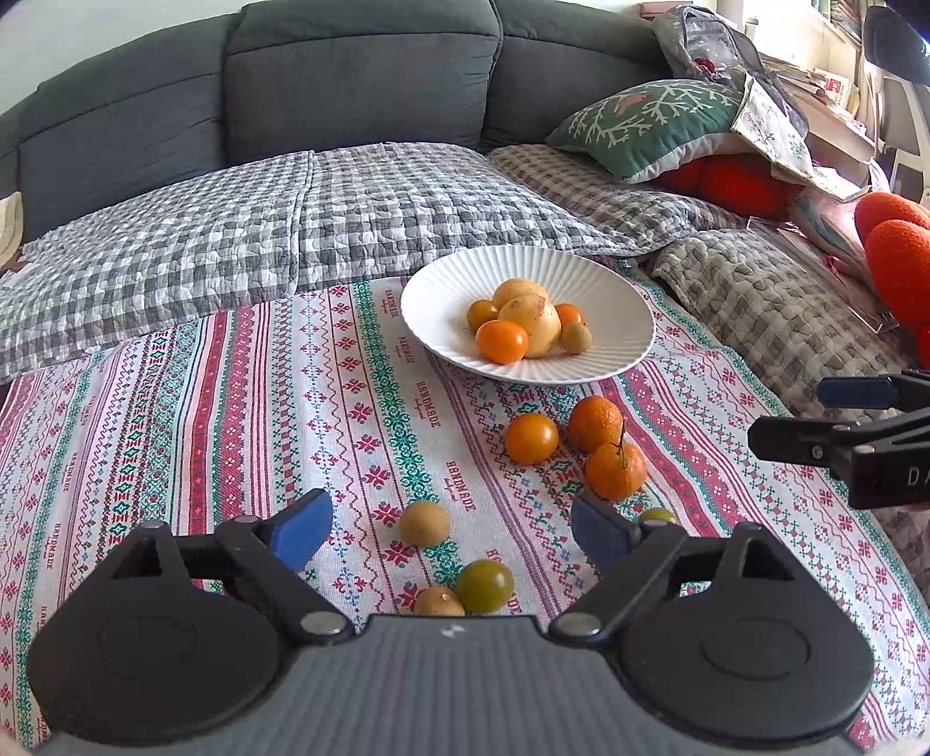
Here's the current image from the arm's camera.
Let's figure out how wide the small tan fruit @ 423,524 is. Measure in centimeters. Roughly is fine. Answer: approximately 3 centimetres
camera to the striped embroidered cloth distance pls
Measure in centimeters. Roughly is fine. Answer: approximately 31 centimetres
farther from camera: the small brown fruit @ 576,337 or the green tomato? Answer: the small brown fruit
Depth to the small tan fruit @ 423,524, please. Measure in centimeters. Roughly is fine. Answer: approximately 23 centimetres
